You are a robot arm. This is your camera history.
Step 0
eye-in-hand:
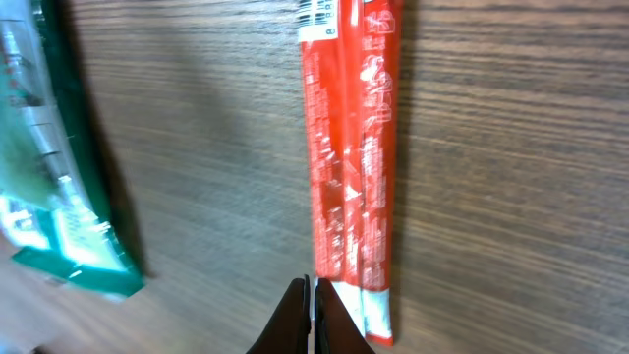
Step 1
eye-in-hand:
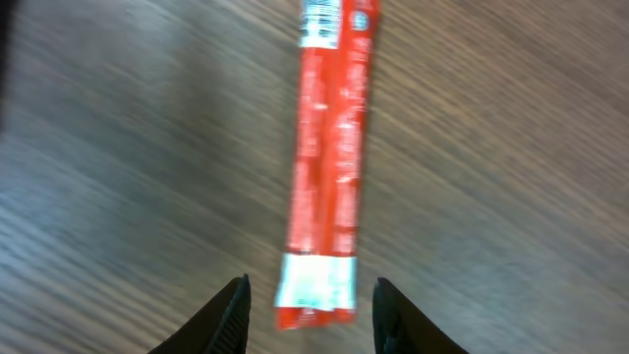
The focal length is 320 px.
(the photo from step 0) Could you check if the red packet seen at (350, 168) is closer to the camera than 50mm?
no
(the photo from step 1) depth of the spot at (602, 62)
Estimated at 143mm.
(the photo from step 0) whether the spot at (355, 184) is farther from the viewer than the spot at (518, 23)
yes
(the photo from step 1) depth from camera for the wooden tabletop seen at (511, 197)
Approximately 145mm.
